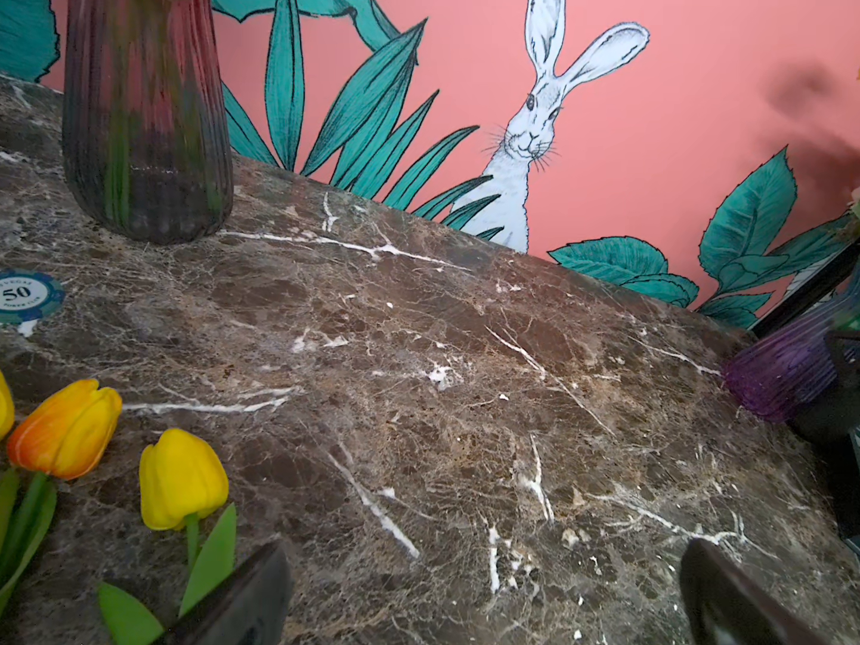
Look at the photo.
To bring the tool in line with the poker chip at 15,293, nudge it left.
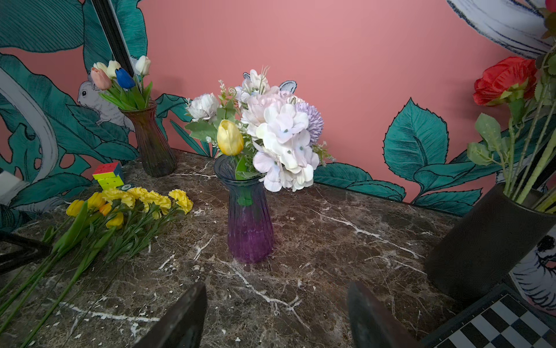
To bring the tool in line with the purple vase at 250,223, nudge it left.
